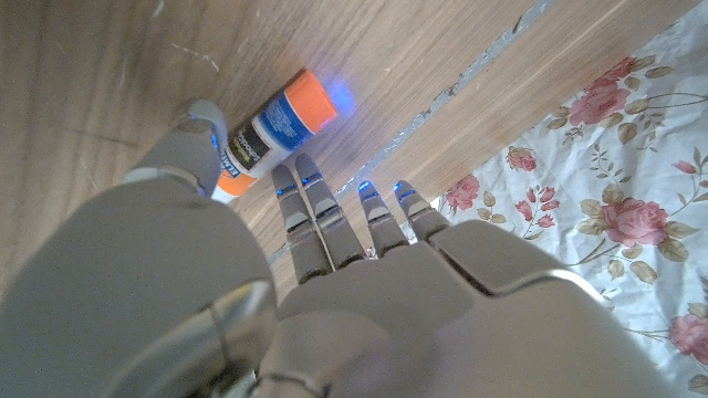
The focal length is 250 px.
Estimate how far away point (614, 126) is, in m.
0.33
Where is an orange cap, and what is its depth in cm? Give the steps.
Location: (308, 98)
Edge pixels: (295, 112), (325, 91)
Apparent span = sqrt((325 - 295)^2 + (112 - 91)^2) = 37 px
True span ≈ 1.8 cm
Distance = focal length * true span / apparent span = 250 * 1.8 / 37 = 12.2 cm
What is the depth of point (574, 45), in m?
0.25
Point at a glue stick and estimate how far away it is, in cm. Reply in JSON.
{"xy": [291, 119], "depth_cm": 12.9}
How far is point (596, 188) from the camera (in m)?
0.33
